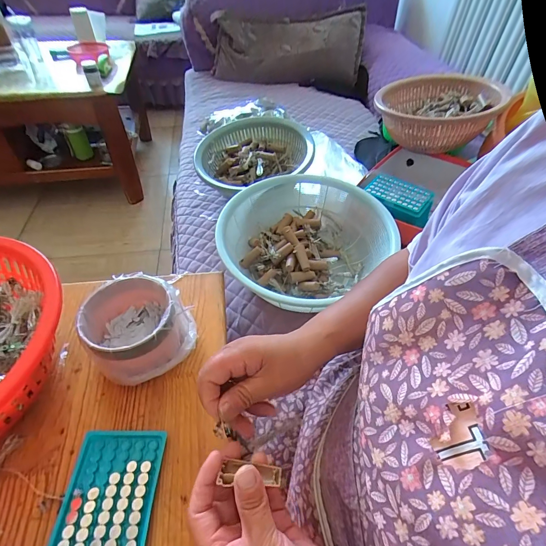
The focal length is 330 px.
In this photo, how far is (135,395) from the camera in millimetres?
431

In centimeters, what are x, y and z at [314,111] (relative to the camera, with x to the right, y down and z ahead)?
(14.8, -58.2, 118.4)

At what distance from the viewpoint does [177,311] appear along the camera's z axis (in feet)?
1.442

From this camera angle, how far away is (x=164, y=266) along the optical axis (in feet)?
4.741

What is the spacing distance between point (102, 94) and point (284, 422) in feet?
4.635

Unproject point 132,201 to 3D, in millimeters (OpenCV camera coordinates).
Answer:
(-678, -345, 1592)

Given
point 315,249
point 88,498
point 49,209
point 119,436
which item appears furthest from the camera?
point 49,209

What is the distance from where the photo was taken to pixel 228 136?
0.846 m

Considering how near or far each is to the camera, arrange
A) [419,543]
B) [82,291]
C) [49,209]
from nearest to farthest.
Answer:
[419,543]
[82,291]
[49,209]

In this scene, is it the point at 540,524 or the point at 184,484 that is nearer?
the point at 540,524

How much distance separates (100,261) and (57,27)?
139.0cm

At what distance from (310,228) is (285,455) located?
0.411m

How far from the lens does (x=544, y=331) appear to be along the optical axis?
0.167 metres

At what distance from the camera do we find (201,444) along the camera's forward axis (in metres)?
0.391

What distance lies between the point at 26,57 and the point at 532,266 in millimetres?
1911

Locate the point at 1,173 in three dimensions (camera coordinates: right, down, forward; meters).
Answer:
(-1.077, -0.396, 1.307)

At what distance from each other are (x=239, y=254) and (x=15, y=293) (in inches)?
14.59

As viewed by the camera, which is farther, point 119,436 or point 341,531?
point 119,436

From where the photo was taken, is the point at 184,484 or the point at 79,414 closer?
the point at 184,484

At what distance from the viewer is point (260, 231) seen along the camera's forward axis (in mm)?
724

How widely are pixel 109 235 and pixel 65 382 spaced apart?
105.4cm

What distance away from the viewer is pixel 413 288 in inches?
8.96

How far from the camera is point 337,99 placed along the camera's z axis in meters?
1.262
